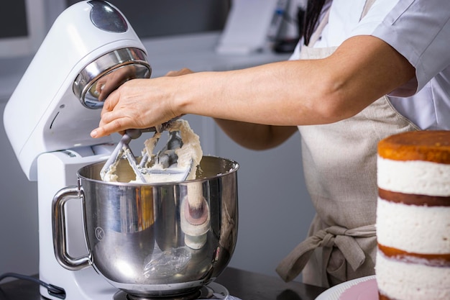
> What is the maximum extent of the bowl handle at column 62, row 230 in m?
0.12 meters
